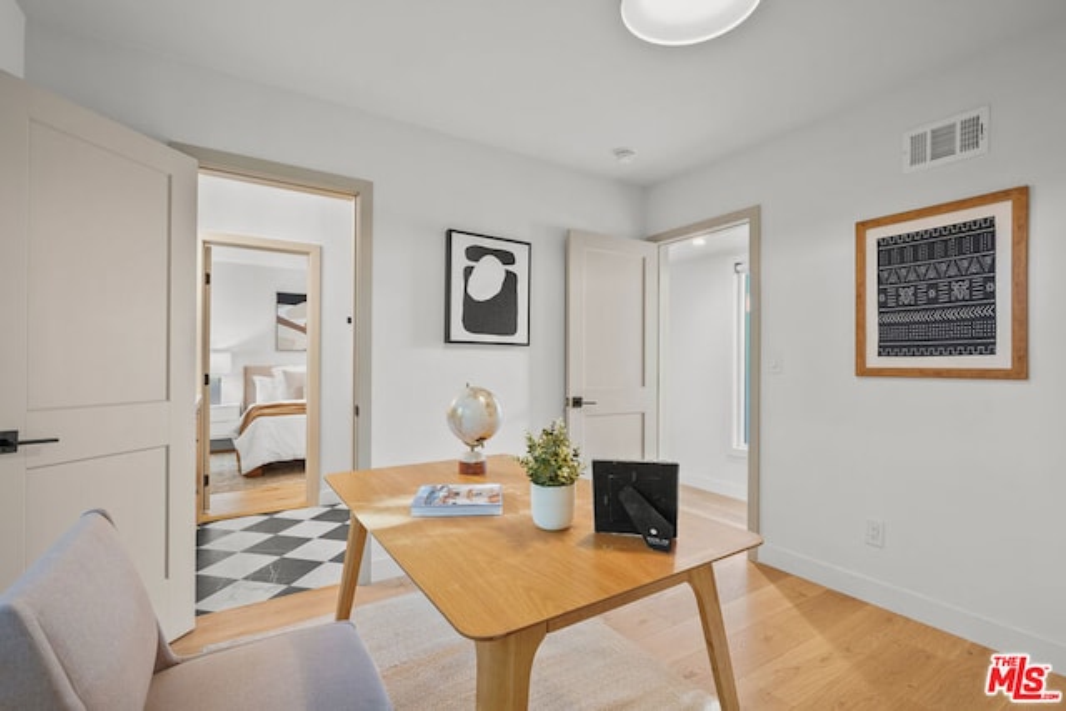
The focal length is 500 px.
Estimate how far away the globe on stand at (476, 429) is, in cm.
179.8
